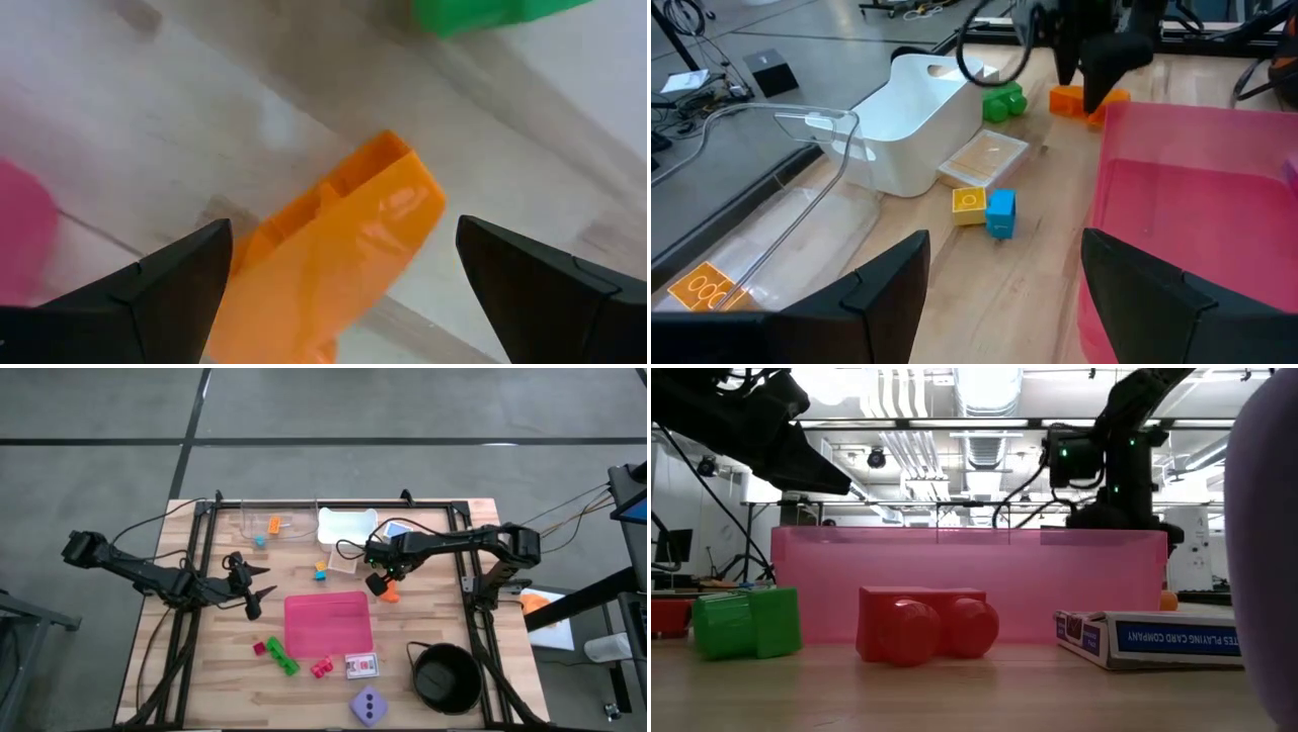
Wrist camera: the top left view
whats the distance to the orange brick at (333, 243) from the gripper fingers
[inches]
0.3 in.
